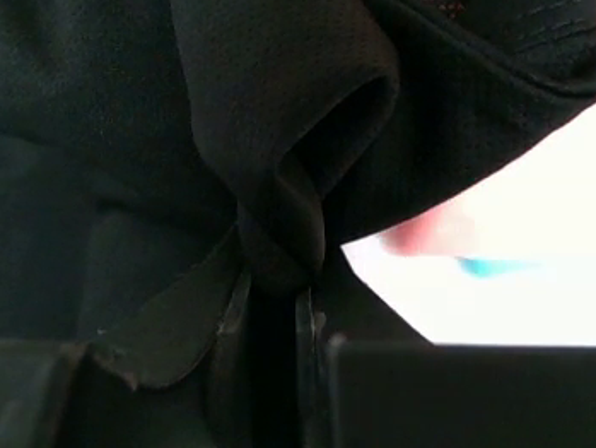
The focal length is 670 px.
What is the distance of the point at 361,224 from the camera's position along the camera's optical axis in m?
0.140

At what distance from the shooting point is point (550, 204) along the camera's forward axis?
22.5cm

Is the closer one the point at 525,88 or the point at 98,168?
the point at 525,88

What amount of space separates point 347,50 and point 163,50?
0.065 m

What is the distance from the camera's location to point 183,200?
0.544 ft

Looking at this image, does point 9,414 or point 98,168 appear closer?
point 9,414

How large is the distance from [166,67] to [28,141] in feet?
0.140

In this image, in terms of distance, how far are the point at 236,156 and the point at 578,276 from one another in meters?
0.221

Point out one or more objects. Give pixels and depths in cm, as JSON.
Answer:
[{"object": "black cloth", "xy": [19, 50], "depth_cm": 15.9}]

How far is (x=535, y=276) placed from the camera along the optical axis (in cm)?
27.9

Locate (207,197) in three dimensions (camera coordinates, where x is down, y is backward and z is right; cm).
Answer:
(-0.7, -16.4, -2.2)

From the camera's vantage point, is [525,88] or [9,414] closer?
[9,414]

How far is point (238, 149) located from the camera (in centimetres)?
10.6

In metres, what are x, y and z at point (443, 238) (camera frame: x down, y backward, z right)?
(0.005, -0.227, 0.049)

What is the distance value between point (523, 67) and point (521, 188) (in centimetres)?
9.6

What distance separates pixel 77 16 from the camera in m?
0.156

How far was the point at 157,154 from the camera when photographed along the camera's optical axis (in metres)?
0.163

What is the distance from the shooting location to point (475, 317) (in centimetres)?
28.2
